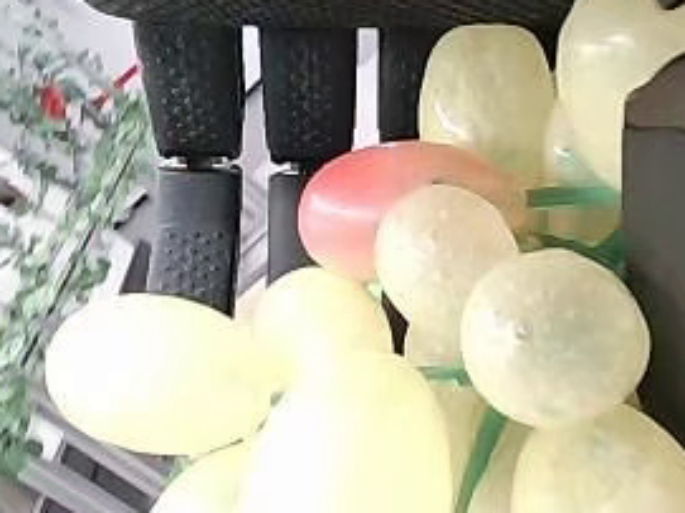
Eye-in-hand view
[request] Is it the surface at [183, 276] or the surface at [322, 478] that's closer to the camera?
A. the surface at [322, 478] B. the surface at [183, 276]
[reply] A
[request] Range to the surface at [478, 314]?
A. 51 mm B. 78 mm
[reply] B
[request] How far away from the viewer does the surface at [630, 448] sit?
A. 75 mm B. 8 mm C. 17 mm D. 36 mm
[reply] A
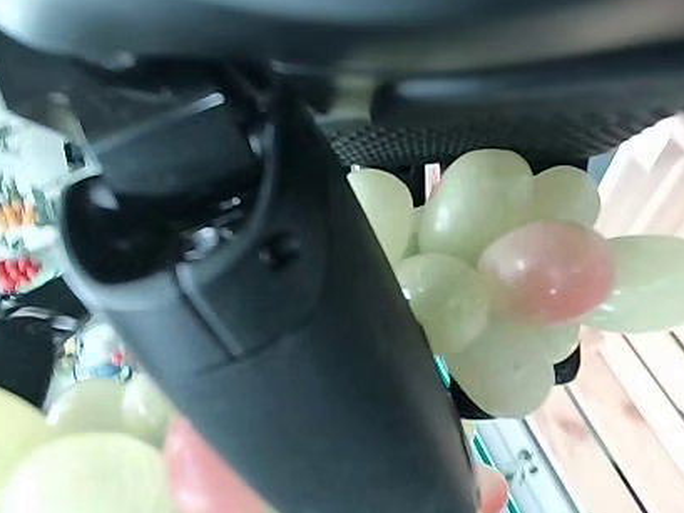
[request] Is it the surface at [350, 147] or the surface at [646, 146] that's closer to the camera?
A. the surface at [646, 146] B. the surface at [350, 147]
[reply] B
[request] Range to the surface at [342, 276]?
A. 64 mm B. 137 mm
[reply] A
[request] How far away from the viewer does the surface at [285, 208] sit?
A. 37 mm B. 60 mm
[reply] B
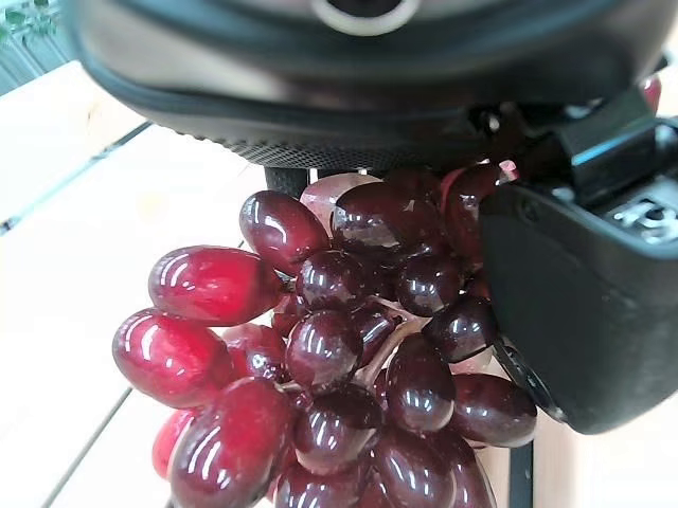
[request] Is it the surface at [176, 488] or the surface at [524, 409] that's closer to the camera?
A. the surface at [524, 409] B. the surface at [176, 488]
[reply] B
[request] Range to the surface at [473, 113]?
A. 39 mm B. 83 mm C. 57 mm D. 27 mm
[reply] C
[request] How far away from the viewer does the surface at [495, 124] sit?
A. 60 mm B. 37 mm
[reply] A
